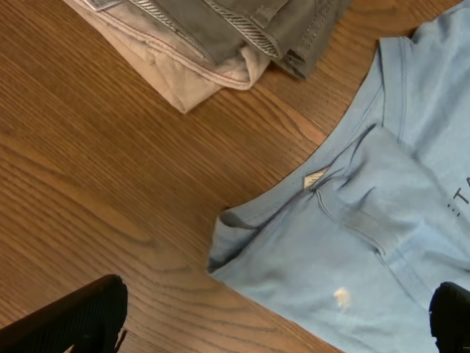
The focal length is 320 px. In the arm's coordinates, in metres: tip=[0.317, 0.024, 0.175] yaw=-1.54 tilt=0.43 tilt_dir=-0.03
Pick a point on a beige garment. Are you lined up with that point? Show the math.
Beige garment: pixel (166, 60)
Going straight down, the gripper lands at: (274, 213)
Gap right in the image ~ -0.085 m
Gap up in the image ~ 0.121 m
Image right, in the arm's axes = (cos(yaw), sin(yaw)) = (cos(-1.54), sin(-1.54)) = (0.031, -1.000)
Image up, in the arm's axes = (-sin(yaw), cos(yaw)) = (1.000, 0.031)
Move = gap right * image right + gap up * image up = -0.085 * (0.031, -1.000) + 0.121 * (1.000, 0.031) = (0.118, 0.089) m
Target = tip + move = (0.317, 0.024) + (0.118, 0.089) = (0.435, 0.113) m
Distance to move = sqrt(0.118**2 + 0.089**2) = 0.148 m
Lined up (within 0.02 m)? 0.148 >= 0.02, so no
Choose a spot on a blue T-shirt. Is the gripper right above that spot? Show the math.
Blue T-shirt: pixel (442, 193)
Going straight down, the gripper lands at: (274, 213)
Gap right in the image ~ 0.144 m
Gap up in the image ~ 0.020 m
Image right, in the arm's axes = (cos(yaw), sin(yaw)) = (cos(-1.54), sin(-1.54)) = (0.031, -1.000)
Image up, in the arm's axes = (-sin(yaw), cos(yaw)) = (1.000, 0.031)
Move = gap right * image right + gap up * image up = 0.144 * (0.031, -1.000) + 0.020 * (1.000, 0.031) = (0.024, -0.143) m
Target = tip + move = (0.317, 0.024) + (0.024, -0.143) = (0.341, -0.119) m
Distance to move = sqrt(0.024**2 + (-0.143)**2) = 0.145 m
Lined up (within 0.02 m)? 0.145 >= 0.02, so no
